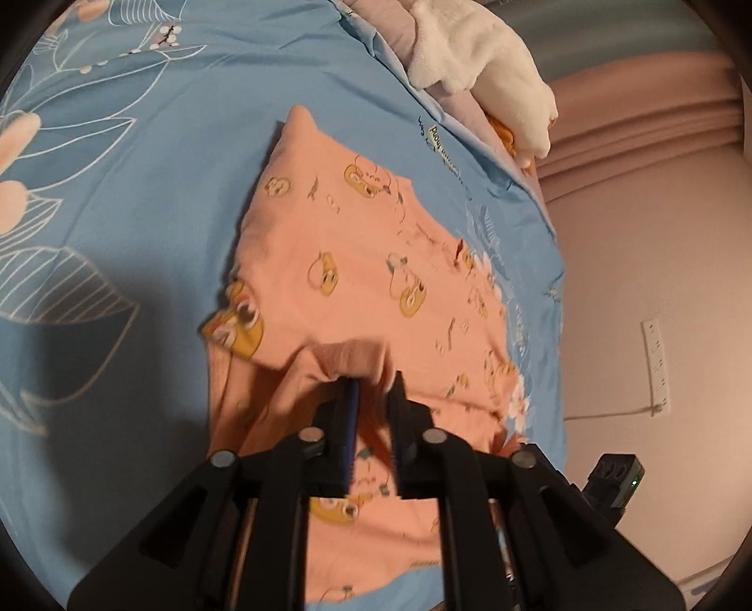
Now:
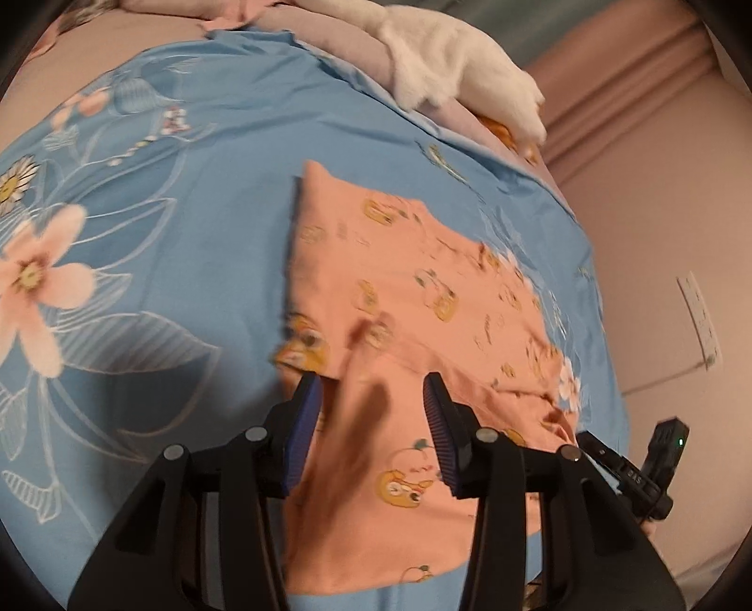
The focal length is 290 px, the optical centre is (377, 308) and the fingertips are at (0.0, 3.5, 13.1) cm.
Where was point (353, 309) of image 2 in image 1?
[305, 284]
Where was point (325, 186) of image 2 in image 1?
[307, 137]
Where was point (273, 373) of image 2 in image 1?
[198, 348]
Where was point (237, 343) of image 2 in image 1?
[162, 303]
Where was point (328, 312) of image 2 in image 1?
[274, 283]
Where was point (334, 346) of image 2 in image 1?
[272, 325]
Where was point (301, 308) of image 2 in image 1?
[242, 272]
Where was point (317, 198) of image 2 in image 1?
[295, 147]
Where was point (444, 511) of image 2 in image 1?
[378, 529]
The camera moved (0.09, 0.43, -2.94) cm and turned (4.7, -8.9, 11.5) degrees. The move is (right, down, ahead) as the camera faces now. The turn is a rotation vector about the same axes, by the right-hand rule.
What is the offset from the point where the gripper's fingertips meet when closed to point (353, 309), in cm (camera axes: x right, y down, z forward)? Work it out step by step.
Same point in image 1: (305, 284)
Lens distortion: small
With the camera's turn undone = (305, 284) rotated by (-4.7, 8.9, -11.5) degrees = (350, 318)
Disparity in y = 318 - 309 = 9 px, too small to triangulate
Estimated depth ~ 16.4 cm
Right of the camera = (x - centre x) * depth / focal length = (353 - 377) * 16.4 / 290 = -1.4 cm
Down from the camera = (y - centre y) * depth / focal length = (309 - 308) * 16.4 / 290 = 0.1 cm
From the fingertips = (right, down, depth) - fingertips = (-1.4, 0.1, 16.4) - (0.0, 3.5, 13.1) = (-1.4, -3.4, 3.3) cm
Between the fingers? no
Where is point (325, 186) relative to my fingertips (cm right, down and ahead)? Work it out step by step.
Same point in image 1: (307, 137)
Lens distortion: too large to triangulate
Estimated depth ~ 18.6 cm
Right of the camera ~ -3.6 cm
Down from the camera ~ -8.5 cm
From the fingertips = (right, down, depth) - fingertips = (-3.6, -8.5, 18.6) - (0.0, 3.5, 13.1) = (-3.6, -12.0, 5.5) cm
Between the fingers? no
